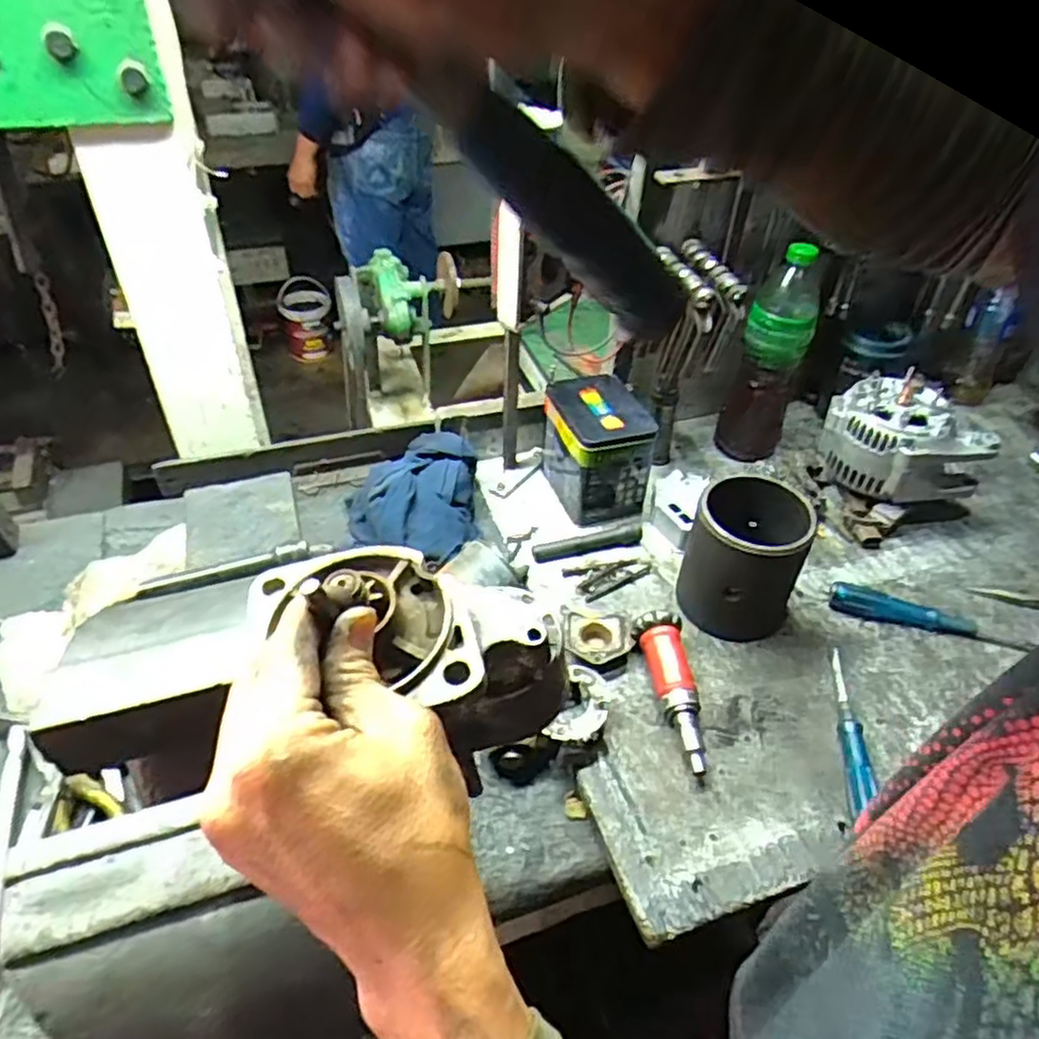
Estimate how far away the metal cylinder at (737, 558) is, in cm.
73.1
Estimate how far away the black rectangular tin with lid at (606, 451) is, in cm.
87.5
